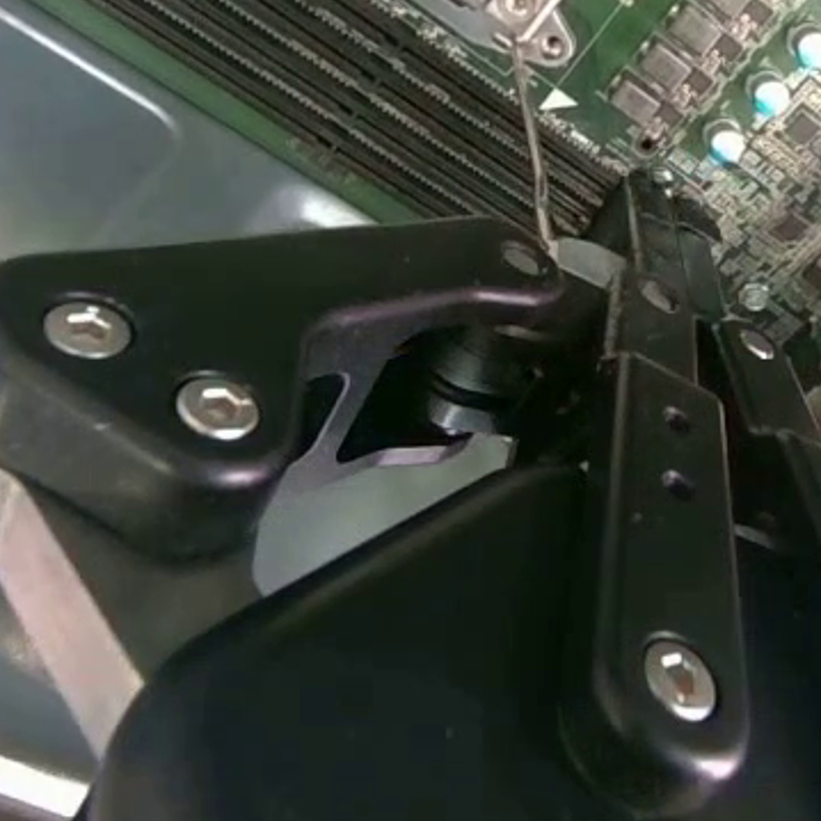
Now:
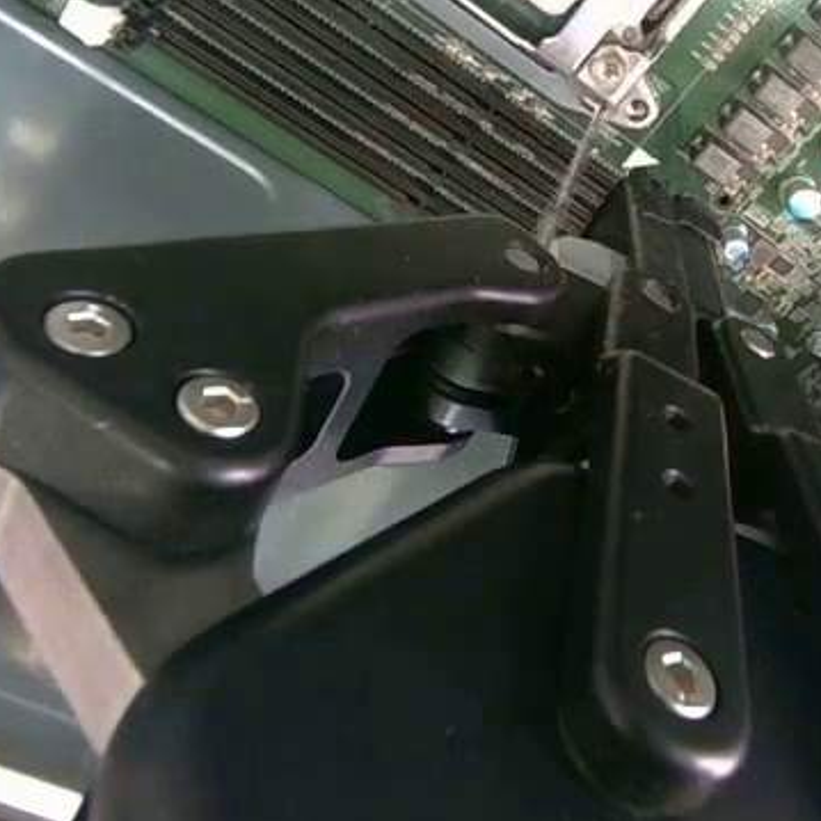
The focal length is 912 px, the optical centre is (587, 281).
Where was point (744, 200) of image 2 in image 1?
[667, 144]
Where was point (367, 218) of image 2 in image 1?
[279, 164]
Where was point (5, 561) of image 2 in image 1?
on the gripper
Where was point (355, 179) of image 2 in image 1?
[266, 121]
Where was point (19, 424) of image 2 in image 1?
on the gripper
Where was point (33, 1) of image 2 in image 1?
out of view
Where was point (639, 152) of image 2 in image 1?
[556, 92]
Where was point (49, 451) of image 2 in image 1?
on the gripper
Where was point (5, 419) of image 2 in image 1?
on the gripper
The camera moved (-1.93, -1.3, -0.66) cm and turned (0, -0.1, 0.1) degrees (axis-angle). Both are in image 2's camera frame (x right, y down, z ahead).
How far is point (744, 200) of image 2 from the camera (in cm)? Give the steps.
Same point in image 1: (667, 144)
Lens distortion: small
Without the rotation = (667, 144) rotated by (0, 0.1, -0.1) degrees = (668, 144)
Parallax in x = 668 - 744 = -76 px
Pixels from centre = 668 - 587 = 81 px
Depth = (focal length × move right - pixels from centre × move ahead) / parallax = (912 × (-1.93) - 81 × (-0.66)) / (-76) = (-1760.16 - (-53.46)) / (-76) = -1706.7 / (-76) = 22.5 cm
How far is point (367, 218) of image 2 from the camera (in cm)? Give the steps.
Same point in image 1: (279, 164)
Lens distortion: small
Without the rotation = (279, 164) rotated by (0, 0.1, -0.1) degrees = (281, 165)
Parallax in x = 281 - 367 = -86 px
Pixels from centre = 281 - 587 = -306 px
Depth = (focal length × move right - pixels from centre × move ahead) / parallax = (912 × (-1.93) - (-306) × (-0.66)) / (-86) = (-1760.16 - 201.96) / (-86) = -1962.12 / (-86) = 22.8 cm
